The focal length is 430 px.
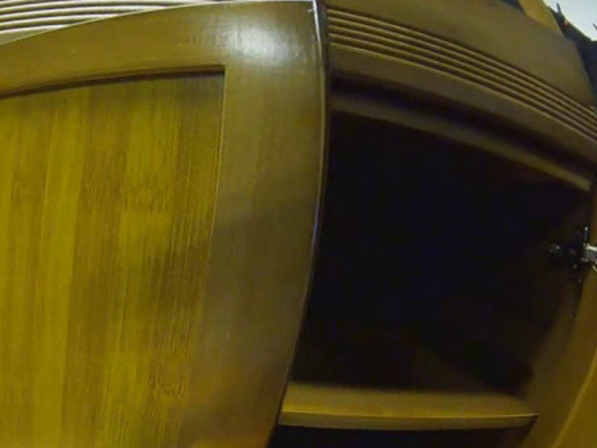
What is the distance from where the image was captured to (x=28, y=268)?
0.152 m

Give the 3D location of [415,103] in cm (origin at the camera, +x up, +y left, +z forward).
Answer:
(8.3, -7.9, 24.8)

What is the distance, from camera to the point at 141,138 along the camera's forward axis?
0.148 meters

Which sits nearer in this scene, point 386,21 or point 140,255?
point 140,255

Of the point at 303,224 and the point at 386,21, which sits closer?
the point at 303,224

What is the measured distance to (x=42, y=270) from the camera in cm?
15.2

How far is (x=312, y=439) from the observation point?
1.919 feet

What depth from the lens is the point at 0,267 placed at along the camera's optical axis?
0.507 feet

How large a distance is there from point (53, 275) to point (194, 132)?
0.089 meters

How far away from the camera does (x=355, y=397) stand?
0.278m

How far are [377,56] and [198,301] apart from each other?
191 mm

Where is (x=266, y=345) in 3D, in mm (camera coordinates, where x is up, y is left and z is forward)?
(-46, 9, 138)

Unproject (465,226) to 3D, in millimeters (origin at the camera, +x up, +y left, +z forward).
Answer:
(6, -220, 516)

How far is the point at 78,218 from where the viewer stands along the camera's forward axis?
0.494 feet

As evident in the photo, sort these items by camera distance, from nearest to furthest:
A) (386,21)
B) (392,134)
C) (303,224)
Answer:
(303,224), (386,21), (392,134)

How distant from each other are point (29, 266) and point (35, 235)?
16 millimetres

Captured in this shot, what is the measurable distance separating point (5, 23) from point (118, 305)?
0.206 meters

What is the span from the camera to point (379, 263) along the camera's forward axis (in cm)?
50.3

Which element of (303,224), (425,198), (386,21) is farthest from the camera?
(425,198)

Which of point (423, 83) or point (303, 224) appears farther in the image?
point (423, 83)

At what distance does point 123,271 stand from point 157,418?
6.8 cm

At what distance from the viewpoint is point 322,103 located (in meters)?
0.138

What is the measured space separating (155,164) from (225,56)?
5.3 cm
